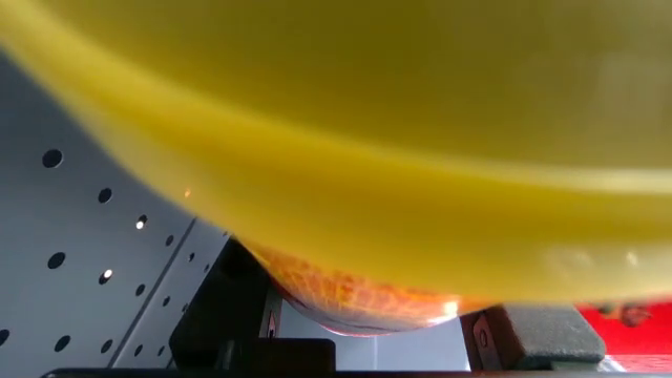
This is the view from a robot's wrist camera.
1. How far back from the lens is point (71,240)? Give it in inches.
4.4 in
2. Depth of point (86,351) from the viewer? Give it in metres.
0.130 m
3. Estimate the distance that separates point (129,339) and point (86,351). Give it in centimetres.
2.3 cm
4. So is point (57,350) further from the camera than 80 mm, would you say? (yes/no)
yes
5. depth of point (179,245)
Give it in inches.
6.6 in
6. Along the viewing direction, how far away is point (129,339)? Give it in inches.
6.0 in
